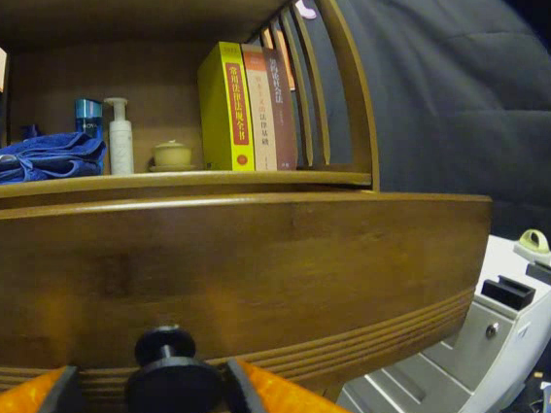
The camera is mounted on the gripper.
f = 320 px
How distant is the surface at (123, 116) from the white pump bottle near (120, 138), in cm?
5.8 centimetres.
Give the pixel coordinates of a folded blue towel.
(32, 158)
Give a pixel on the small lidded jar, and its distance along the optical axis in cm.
(171, 154), 53.8 centimetres
